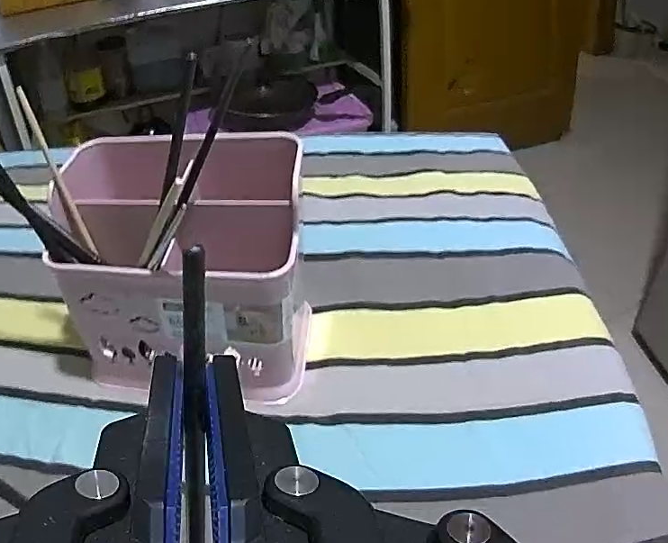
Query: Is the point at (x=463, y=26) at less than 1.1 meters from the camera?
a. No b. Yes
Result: a.
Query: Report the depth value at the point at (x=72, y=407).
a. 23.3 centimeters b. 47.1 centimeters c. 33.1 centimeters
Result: c.
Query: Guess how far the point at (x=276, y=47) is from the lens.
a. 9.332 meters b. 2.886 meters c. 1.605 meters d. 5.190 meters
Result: c.
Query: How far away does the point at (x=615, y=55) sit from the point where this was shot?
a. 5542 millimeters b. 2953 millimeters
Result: b.
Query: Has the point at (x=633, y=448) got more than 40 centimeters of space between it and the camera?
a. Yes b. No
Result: b.
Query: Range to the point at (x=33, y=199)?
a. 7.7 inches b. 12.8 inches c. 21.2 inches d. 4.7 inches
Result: c.
